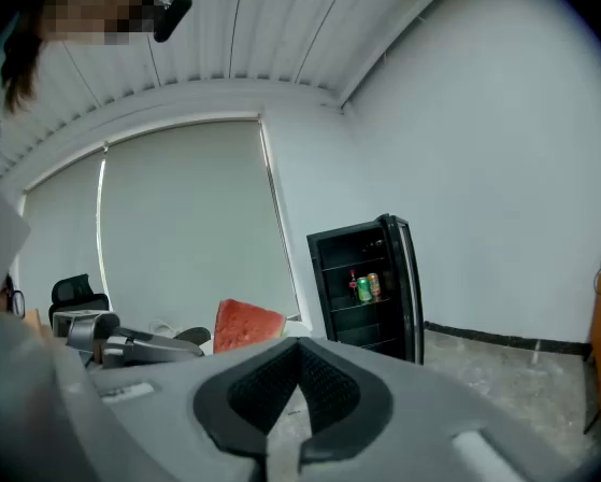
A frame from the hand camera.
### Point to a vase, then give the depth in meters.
Not in the image.

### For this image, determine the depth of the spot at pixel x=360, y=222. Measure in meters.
1.48 m.

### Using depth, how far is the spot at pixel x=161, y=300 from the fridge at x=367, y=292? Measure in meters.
1.48 m.

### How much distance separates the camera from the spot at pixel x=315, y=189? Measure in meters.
1.38 m.

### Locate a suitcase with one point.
No suitcase in view.

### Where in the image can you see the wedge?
x=245, y=326

